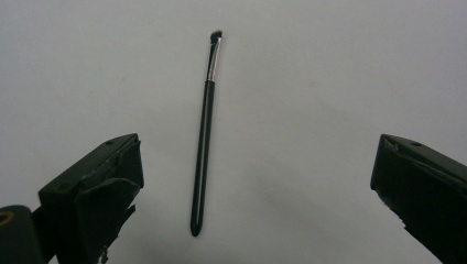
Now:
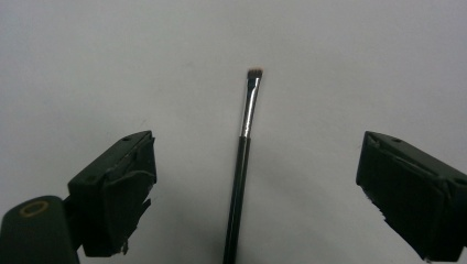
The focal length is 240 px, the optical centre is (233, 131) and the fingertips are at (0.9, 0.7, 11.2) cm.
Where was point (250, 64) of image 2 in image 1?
[213, 29]
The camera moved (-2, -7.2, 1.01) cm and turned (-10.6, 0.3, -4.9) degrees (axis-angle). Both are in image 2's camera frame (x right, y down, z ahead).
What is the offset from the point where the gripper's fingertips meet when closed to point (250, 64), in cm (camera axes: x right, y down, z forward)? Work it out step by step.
Match in image 1: (213, 29)
Lens distortion: small
With the camera's turn undone = (213, 29) rotated by (10.6, -0.3, 4.9) degrees = (221, -30)
Shift in y = -30 − 64 = -94 px
Pixels from centre = -30 − 131 = -161 px
Depth = (focal length × move down − pixels from centre × move ahead) / shift = (240 × (-7.2) − (-161) × 1.01) / (-94) = (-1728 − (-162.61)) / (-94) = -1565.39 / (-94) = 16.7 cm
Right of the camera = (x − centre x) × depth / focal length = (250 − 233) × 16.7 / 240 = 1.2 cm
Down from the camera = (y − centre y) × depth / focal length = (64 − 131) × 16.7 / 240 = -4.7 cm
From the fingertips = (right, down, depth) − fingertips = (1.2, -4.7, 16.7) − (0.9, 0.7, 11.2) = (0.3, -5.4, 5.5) cm
Between the fingers? no
